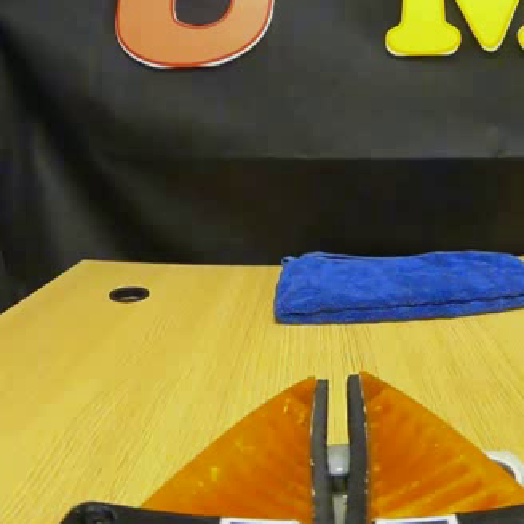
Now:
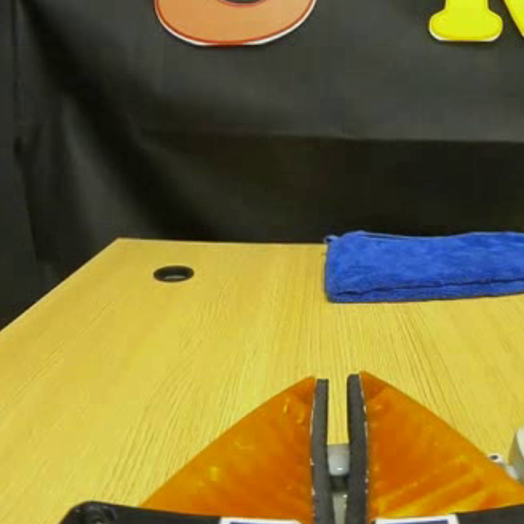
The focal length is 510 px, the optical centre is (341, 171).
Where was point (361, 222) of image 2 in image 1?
[321, 243]
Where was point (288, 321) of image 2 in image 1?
[234, 342]
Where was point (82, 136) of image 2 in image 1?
[49, 159]
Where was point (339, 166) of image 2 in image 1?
[297, 186]
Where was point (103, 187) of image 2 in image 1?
[69, 209]
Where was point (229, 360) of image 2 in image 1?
[164, 379]
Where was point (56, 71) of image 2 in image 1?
[24, 94]
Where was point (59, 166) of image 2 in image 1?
[29, 189]
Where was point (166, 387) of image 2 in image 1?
[99, 404]
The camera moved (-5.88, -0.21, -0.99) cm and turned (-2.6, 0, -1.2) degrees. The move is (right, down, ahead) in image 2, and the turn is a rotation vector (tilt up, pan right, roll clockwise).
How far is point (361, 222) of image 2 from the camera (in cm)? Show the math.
In image 1: (321, 243)
Lens distortion: too large to triangulate
Depth: about 74.9 cm
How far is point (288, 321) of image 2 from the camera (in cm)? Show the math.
In image 1: (234, 342)
Lens distortion: too large to triangulate
Depth: about 48.9 cm
